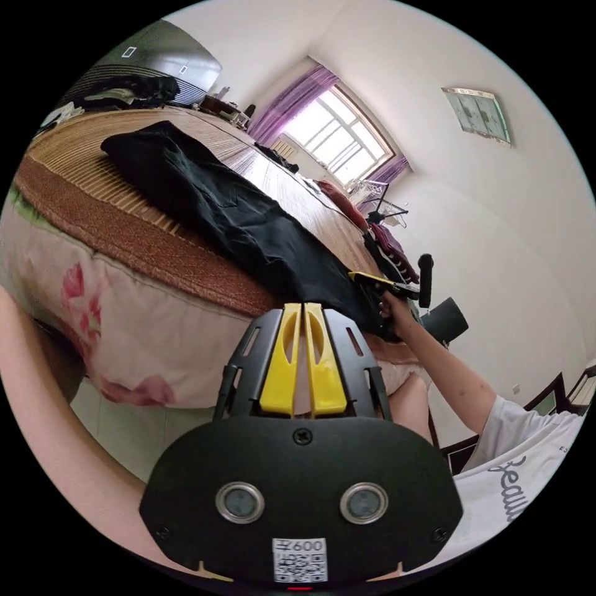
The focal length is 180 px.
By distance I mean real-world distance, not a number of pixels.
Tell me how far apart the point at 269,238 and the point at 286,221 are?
0.16 meters

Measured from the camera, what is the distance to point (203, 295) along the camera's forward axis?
208 mm

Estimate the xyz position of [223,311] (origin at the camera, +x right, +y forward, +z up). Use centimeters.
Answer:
(-10.7, 22.6, -1.1)

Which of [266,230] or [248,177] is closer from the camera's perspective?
[266,230]

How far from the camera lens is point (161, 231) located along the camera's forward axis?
0.645 feet

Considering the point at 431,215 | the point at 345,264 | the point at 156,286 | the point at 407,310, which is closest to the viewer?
the point at 156,286

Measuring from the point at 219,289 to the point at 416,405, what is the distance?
0.74m

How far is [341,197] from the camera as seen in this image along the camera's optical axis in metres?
2.00

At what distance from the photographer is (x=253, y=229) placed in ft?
1.16

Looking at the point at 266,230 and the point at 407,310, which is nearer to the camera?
the point at 266,230

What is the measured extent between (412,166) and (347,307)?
268.75 inches

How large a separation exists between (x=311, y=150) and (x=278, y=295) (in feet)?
19.94

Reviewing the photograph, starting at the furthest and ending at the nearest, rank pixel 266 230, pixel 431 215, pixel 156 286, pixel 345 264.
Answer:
pixel 431 215 → pixel 345 264 → pixel 266 230 → pixel 156 286

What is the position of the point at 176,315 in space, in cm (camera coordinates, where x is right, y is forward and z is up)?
(-15.7, 18.7, -1.5)

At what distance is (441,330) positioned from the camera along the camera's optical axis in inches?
92.87

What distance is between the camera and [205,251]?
0.24 meters

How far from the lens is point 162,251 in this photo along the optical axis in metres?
0.19

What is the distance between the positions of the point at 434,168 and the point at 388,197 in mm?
1916

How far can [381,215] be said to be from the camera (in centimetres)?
363.4

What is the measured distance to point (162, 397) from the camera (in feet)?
0.59

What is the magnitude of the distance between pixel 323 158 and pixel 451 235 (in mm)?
4342

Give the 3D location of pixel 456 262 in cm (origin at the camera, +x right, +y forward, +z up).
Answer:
(339.5, 290.9, 88.5)

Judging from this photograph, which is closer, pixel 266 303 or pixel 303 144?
pixel 266 303
